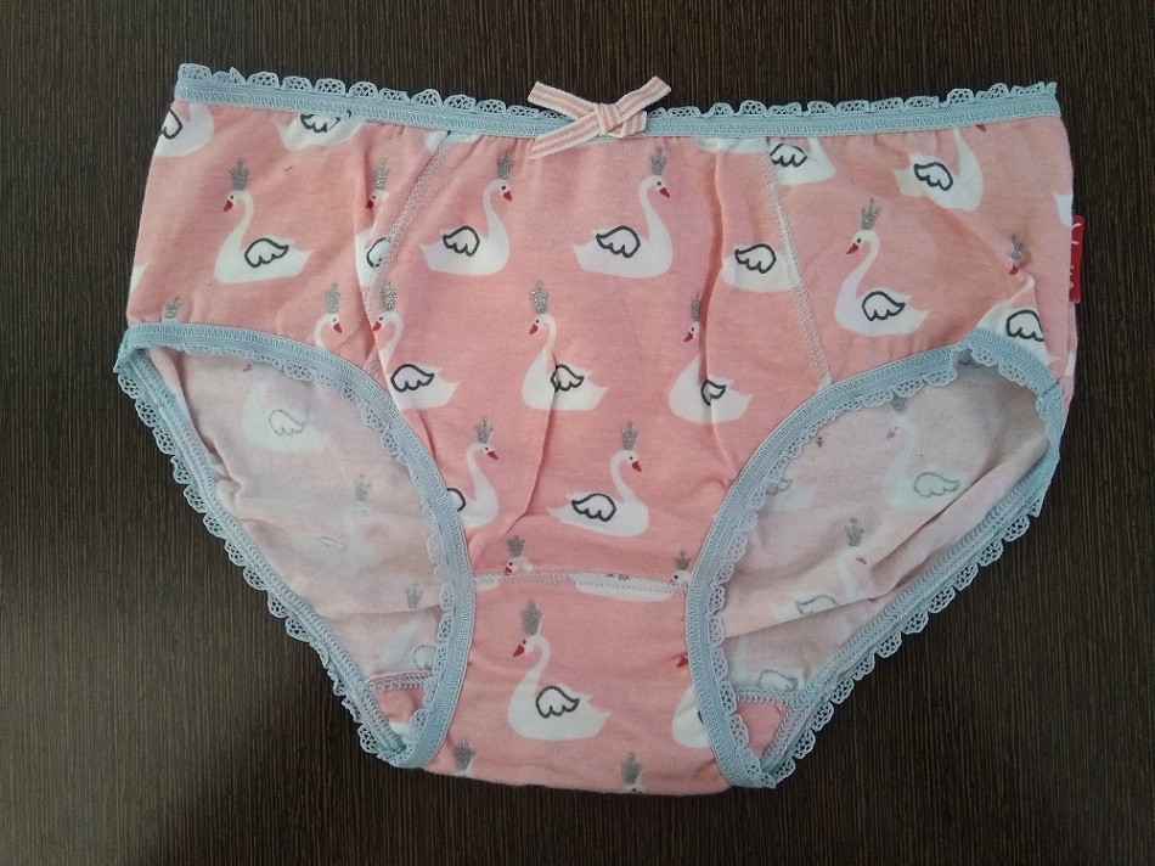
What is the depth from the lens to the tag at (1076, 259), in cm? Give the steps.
Opposite edges: (1078, 215), (1075, 304)
Physical size parallel to the image plane ≈ 3.0 cm
Size in the image = √((1078 - 1075)² + (304 - 215)²) = 89 px
Focal length ≈ 900 px
Distance from the camera = focal length × physical size / size in the image = 900 × 3.0 / 89 = 30.3 cm
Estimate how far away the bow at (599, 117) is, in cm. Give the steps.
Opposite edges: (528, 98), (670, 92)
Physical size parallel to the image plane ≈ 4.8 cm
Size in the image = √((670 - 528)² + (98 - 92)²) = 142 px
Distance from the camera = focal length × physical size / size in the image = 900 × 4.8 / 142 = 30.4 cm
